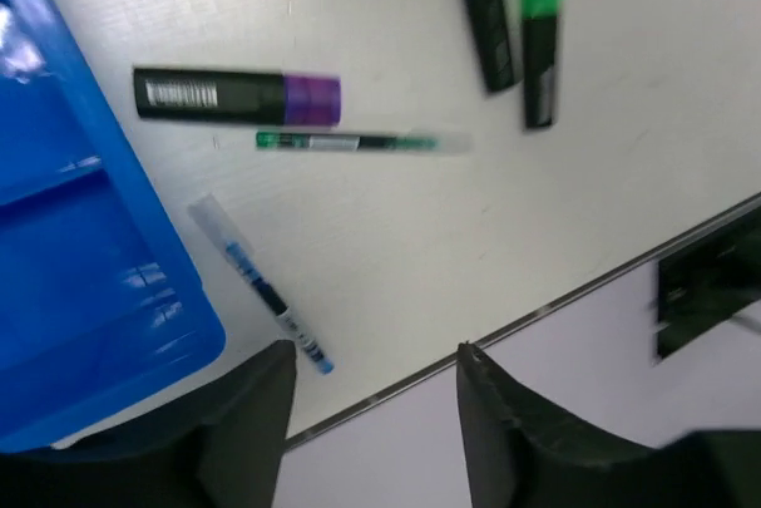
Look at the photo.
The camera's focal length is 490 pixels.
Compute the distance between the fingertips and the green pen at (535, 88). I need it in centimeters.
The Euclidean distance from the gripper fingertips to the green pen at (535, 88) is 26.2 cm.

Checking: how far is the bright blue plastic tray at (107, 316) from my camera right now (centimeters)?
From the lens, the bright blue plastic tray at (107, 316) is about 27.3 cm away.

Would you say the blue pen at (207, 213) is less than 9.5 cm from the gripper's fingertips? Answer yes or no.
no

